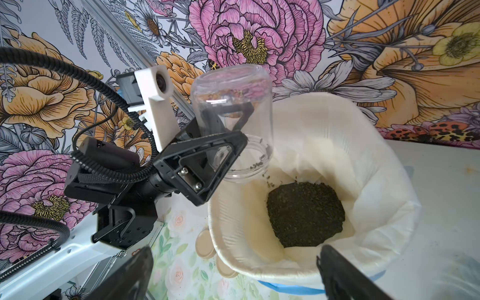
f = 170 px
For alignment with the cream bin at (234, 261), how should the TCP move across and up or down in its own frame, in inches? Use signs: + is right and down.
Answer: (-0.1, 5.0)
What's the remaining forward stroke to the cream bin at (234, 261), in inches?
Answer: 3.1
